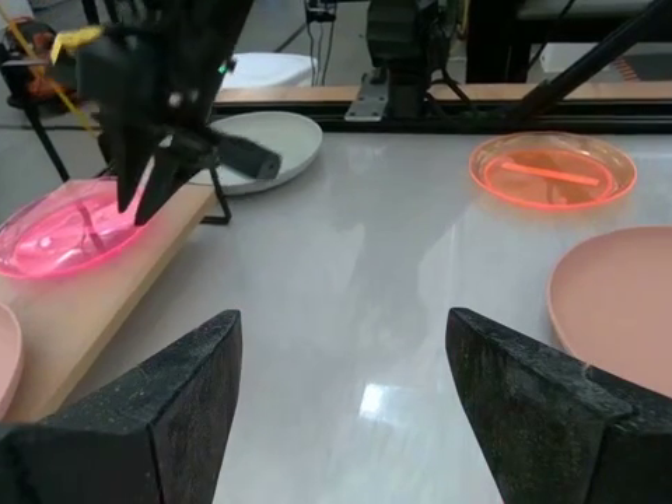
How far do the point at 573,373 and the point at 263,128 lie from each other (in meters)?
0.59

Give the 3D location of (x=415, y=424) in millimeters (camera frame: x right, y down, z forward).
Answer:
(50, 110, 290)

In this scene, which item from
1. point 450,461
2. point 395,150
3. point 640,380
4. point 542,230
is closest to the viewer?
point 450,461

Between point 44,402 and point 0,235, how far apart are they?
0.735 ft

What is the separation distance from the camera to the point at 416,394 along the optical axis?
30.7cm

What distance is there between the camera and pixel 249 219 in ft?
1.60

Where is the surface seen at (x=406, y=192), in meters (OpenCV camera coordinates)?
(0.075, -0.064, 0.497)

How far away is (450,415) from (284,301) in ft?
0.53

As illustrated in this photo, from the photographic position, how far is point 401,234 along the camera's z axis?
17.38 inches

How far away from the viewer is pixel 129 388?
6.5cm

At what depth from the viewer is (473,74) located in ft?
2.77

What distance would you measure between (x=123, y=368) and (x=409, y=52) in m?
0.46

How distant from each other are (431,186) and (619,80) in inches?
14.59

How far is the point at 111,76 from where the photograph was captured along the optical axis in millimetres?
262

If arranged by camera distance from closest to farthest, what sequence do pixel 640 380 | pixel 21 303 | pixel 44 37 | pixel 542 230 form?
1. pixel 640 380
2. pixel 21 303
3. pixel 542 230
4. pixel 44 37

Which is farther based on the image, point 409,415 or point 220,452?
point 409,415

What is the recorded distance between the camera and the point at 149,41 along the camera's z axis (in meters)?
0.28

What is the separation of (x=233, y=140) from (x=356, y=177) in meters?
0.25

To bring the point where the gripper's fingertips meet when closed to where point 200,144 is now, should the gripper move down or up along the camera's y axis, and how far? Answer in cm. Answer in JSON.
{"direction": "up", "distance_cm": 9.5}

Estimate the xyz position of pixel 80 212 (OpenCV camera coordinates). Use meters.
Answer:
(-0.252, -0.039, 0.430)

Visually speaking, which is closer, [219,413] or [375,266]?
[219,413]

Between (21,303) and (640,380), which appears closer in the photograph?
(640,380)

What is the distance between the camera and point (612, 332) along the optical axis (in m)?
0.33

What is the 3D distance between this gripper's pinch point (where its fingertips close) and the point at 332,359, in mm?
233

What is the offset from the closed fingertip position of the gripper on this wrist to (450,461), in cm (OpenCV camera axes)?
(6.4, 10.3, 16.0)

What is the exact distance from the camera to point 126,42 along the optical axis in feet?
0.90

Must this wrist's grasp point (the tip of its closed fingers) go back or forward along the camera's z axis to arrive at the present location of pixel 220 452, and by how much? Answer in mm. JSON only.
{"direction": "back", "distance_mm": 21}
